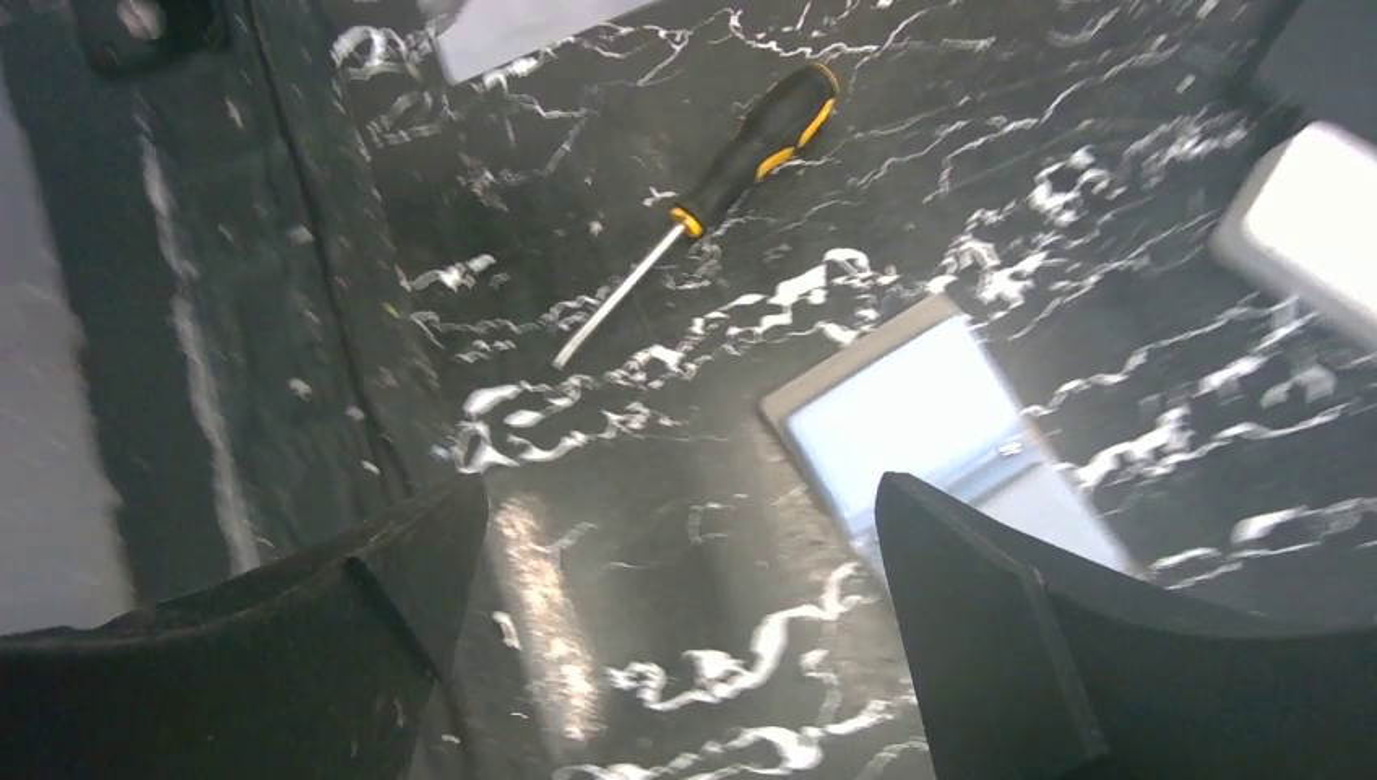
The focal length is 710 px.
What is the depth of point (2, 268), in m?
0.338
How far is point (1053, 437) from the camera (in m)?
0.328
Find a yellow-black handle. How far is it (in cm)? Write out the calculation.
Location: (786, 117)
Edge pixels: (680, 223), (831, 73)
Apparent size = √((831 − 680)² + (223 − 73)²) = 213 px
Real size ≈ 10.2 cm
Distance from the camera = focal length × real size ÷ apparent size = 710 × 10.2 ÷ 213 = 34.0 cm
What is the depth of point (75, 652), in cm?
5.0
